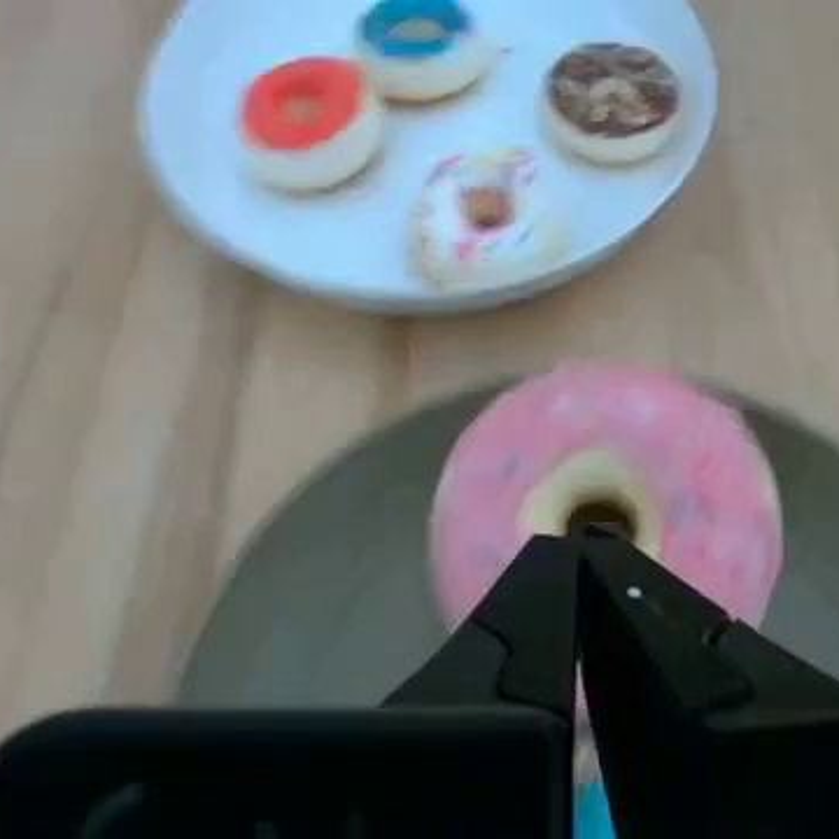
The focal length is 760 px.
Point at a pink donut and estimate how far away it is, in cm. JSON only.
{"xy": [614, 427], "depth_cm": 17.9}
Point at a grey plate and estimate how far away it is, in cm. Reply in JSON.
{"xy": [322, 628], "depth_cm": 18.6}
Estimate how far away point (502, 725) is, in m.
0.034
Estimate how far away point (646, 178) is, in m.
0.247
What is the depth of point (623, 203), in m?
0.243
